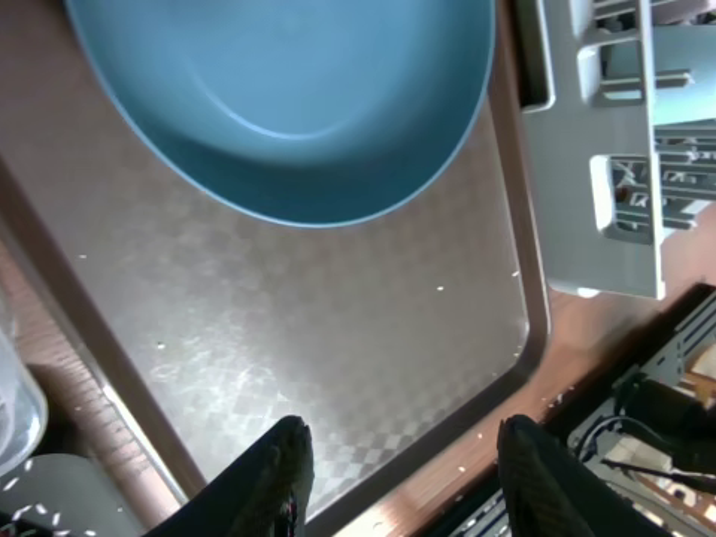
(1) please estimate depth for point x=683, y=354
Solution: 521 mm
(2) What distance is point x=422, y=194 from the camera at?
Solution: 325 mm
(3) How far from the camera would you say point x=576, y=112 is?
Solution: 311 mm
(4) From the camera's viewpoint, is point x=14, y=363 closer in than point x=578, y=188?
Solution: yes
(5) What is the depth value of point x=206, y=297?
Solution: 271 mm
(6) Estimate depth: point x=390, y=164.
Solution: 278 mm
